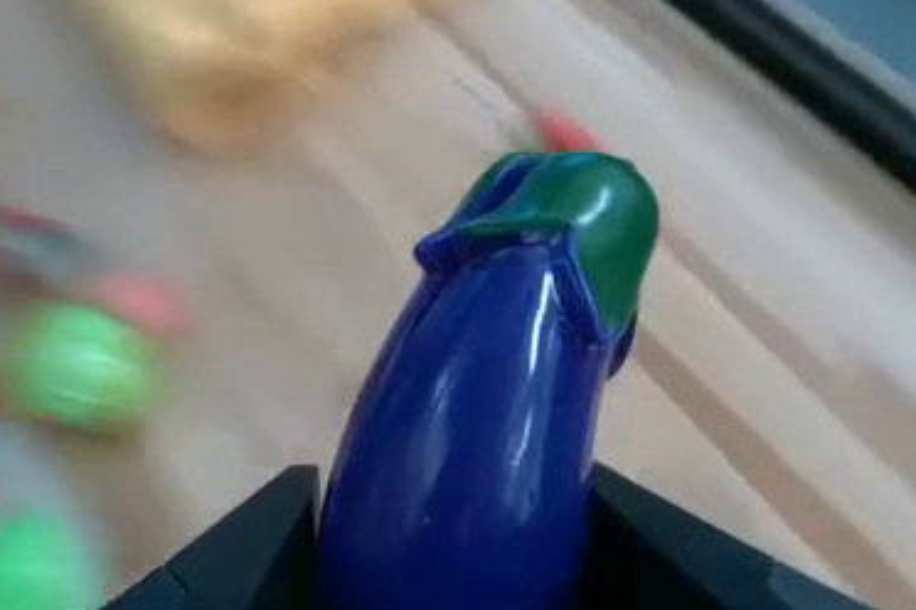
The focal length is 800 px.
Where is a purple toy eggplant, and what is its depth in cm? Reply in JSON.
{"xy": [451, 527], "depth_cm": 8.3}
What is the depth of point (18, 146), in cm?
40.0
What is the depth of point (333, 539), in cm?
8.9
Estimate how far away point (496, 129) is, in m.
0.373
